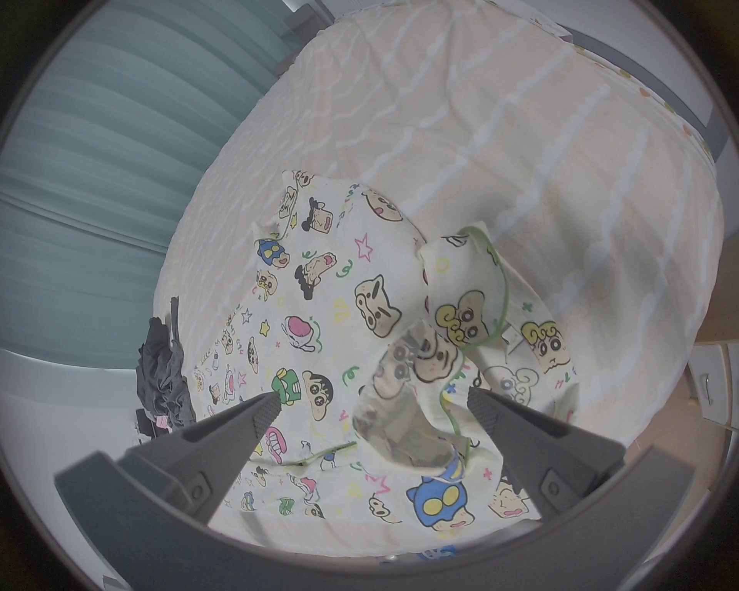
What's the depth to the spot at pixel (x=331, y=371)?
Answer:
Maybe 194mm.
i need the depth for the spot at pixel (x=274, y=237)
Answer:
The spot at pixel (x=274, y=237) sits about 273mm away.
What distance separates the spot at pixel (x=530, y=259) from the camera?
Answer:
134mm, roughly.
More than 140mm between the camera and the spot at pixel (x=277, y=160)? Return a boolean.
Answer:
True
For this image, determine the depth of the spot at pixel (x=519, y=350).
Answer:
Looks like 122mm.
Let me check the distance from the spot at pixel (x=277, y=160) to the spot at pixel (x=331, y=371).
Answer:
414mm or so.
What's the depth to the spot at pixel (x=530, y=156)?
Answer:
128mm from the camera.
